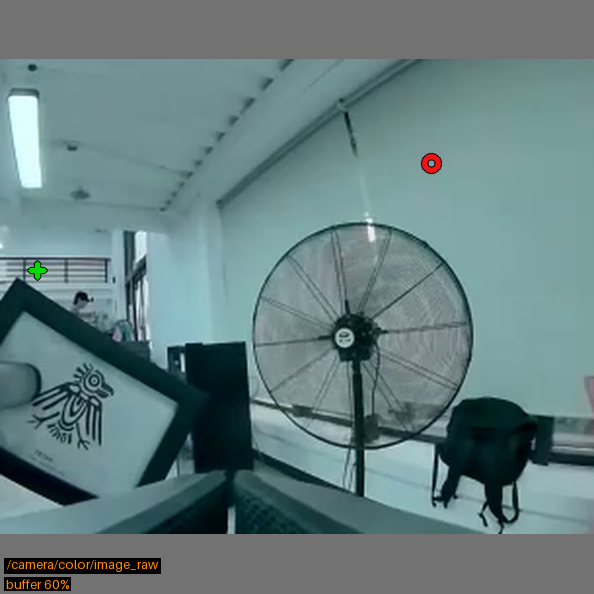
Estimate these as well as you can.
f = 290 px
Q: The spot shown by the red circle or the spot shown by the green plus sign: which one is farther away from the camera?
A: spot shown by the green plus sign
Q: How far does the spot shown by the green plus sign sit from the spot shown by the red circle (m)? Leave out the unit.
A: 5.43
